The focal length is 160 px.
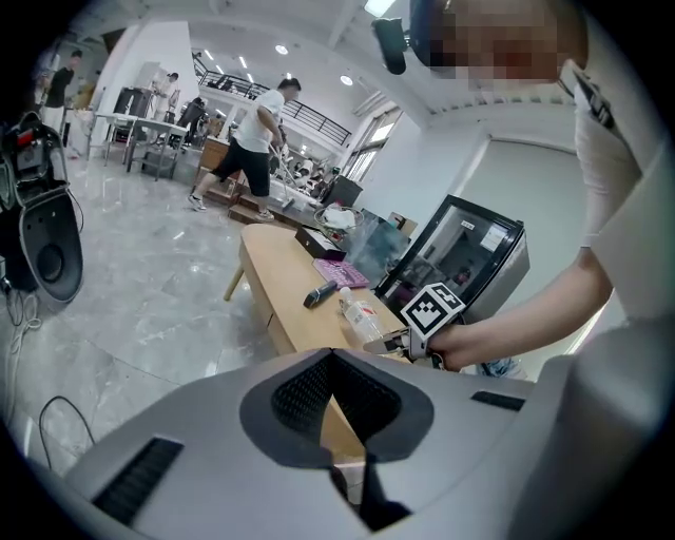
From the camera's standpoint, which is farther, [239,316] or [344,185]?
[344,185]

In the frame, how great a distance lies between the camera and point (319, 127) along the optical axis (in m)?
5.32

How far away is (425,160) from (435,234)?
2.07 meters

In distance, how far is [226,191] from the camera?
5.867 feet

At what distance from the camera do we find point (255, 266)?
1.474 feet

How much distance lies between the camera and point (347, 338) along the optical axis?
0.41 metres

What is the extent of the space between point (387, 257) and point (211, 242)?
5.770 ft

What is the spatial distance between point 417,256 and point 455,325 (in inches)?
23.36

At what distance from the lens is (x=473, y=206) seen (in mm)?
543

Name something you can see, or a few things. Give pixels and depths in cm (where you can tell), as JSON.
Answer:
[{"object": "bench", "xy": [276, 276], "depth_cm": 46.8}, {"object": "bottle", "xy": [361, 314]}]

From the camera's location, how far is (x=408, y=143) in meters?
2.35

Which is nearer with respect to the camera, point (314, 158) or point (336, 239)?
point (336, 239)

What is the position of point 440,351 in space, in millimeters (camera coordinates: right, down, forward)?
(177, 138, 222)

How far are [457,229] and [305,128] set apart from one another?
768.2 centimetres

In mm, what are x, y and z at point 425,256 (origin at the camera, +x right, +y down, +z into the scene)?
(441, -63, 712)

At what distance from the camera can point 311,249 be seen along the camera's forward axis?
28.97 inches

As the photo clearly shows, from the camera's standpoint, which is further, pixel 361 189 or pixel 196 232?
pixel 361 189

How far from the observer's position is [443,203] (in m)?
0.67
